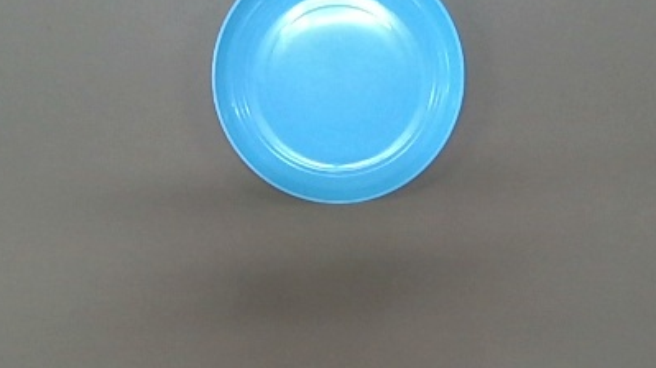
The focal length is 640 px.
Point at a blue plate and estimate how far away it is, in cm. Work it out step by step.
Location: (337, 74)
Edge pixels: (212, 76), (464, 76)
Span in pixels = 464 - 212 = 252 px
Real span: about 19.7 cm
Distance = focal length * real span / span in pixels = 640 * 19.7 / 252 = 50.0 cm
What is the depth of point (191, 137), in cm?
53.3
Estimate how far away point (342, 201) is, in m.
0.522
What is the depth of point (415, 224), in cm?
54.9
